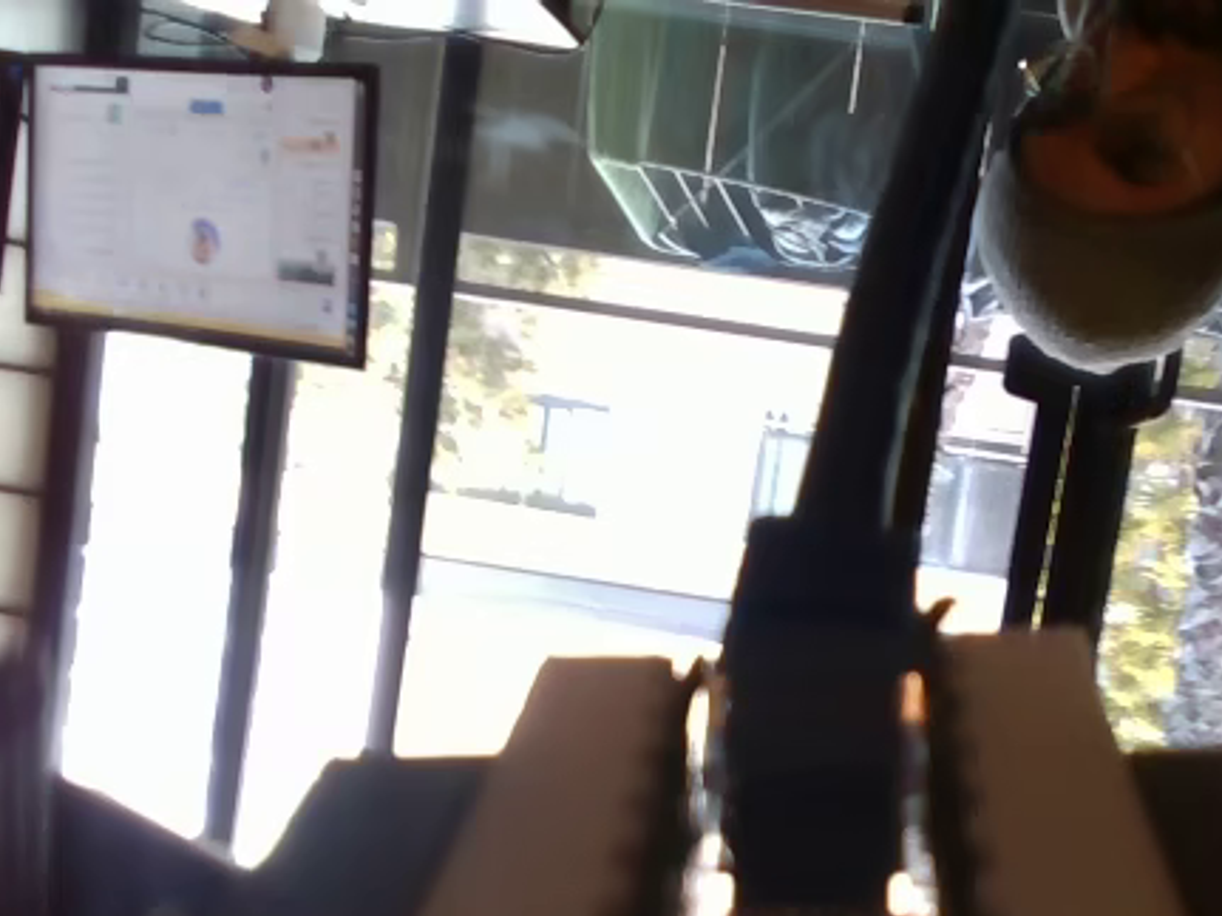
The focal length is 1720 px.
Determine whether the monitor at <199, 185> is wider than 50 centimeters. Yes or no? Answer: No
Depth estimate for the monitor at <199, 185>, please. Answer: 201 centimeters
